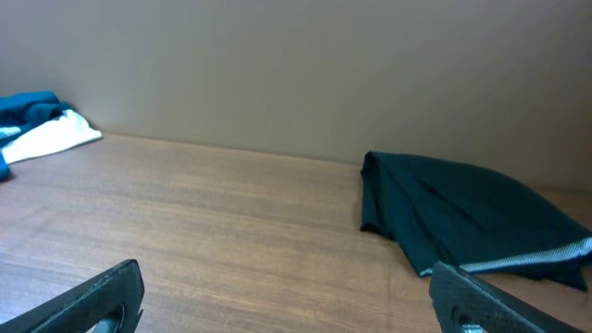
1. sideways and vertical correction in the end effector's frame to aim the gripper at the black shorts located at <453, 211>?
Aligning the claw with the black shorts located at <453, 211> in the tool frame takes 22.3 cm right and 16.1 cm down.
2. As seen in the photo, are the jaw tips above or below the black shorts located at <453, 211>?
In the photo, the jaw tips are below the black shorts located at <453, 211>.
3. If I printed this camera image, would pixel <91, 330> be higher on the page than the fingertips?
No.
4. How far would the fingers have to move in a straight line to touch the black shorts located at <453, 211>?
The black shorts located at <453, 211> are 39.5 cm away.
